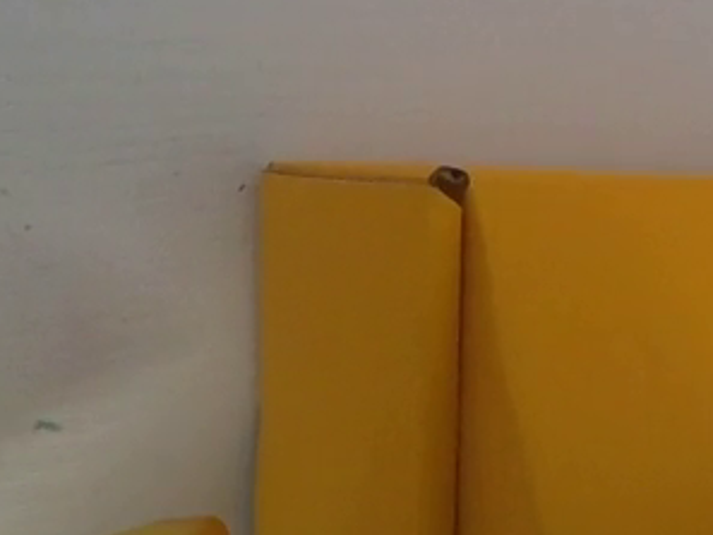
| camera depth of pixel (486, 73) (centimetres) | 13.7 |
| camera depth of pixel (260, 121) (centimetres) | 12.3 |
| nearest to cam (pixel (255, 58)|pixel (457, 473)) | pixel (457, 473) |
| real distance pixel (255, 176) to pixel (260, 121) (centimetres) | 0.7 |
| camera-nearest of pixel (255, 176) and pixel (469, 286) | pixel (469, 286) |
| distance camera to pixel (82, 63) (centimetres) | 11.2 |
